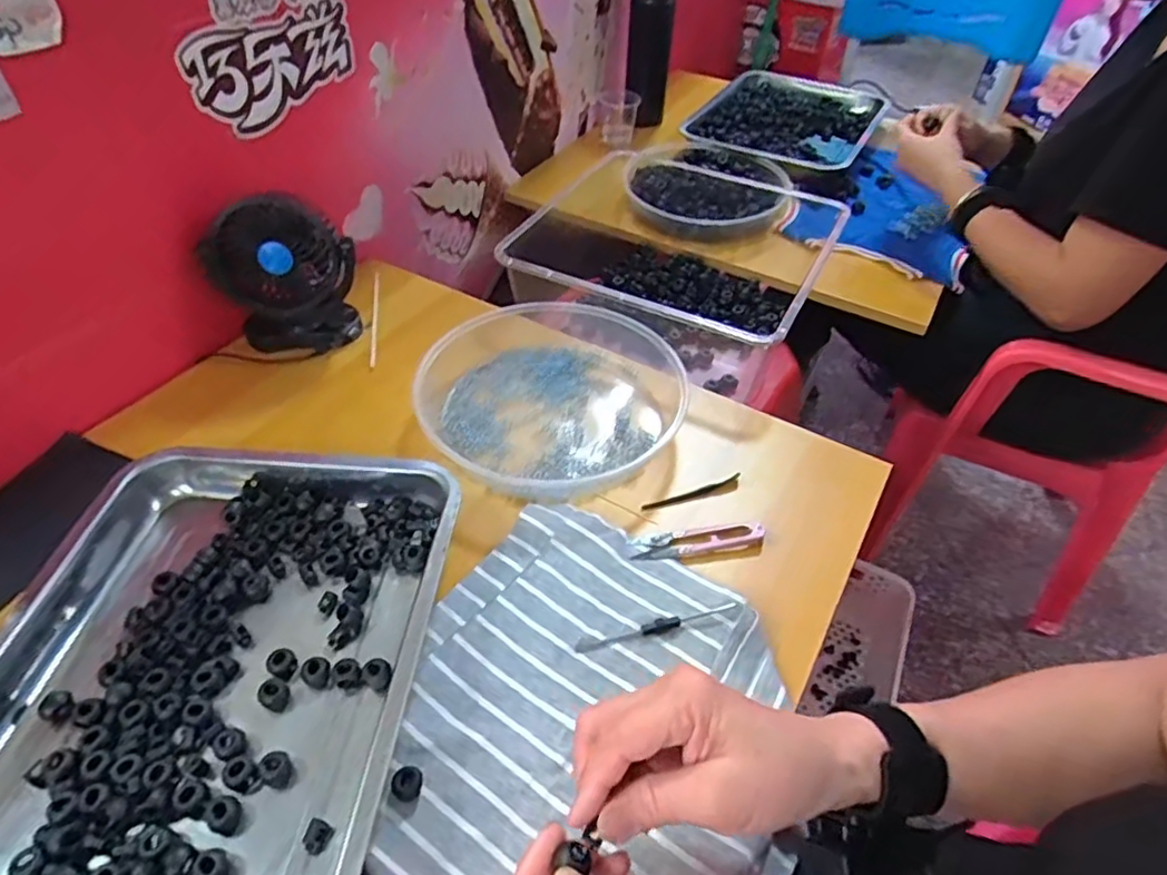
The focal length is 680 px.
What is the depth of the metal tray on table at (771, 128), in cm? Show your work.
Opposite edges: (680, 131), (887, 107)
Physical size across the line of sight ≈ 34.5 cm
Size in pixels = √((887 - 680)² + (131 - 107)²) = 208 px
Distance from the camera = focal length · physical size / size in pixels = 680 · 34.5 / 208 = 112.8 cm
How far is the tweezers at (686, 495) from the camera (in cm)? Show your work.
Opposite edges: (642, 511), (740, 477)
Physical size across the line of sight ≈ 8.3 cm
Size in pixels = √((740 - 642)² + (511 - 477)²) = 104 px
Distance from the camera = focal length · physical size / size in pixels = 680 · 8.3 / 104 = 54.3 cm
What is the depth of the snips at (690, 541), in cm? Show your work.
Opposite edges: (633, 550), (765, 534)
Physical size across the line of sight ≈ 10.0 cm
Size in pixels = √((765 - 633)² + (550 - 534)²) = 133 px
Distance from the camera = focal length · physical size / size in pixels = 680 · 10.0 / 133 = 51.1 cm
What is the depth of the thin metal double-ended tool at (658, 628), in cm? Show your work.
Opposite edges: (575, 647), (741, 605)
Physical size across the line of sight ≈ 11.6 cm
Size in pixels = √((741 - 575)² + (647 - 605)²) = 171 px
Distance from the camera = focal length · physical size / size in pixels = 680 · 11.6 / 171 = 46.1 cm
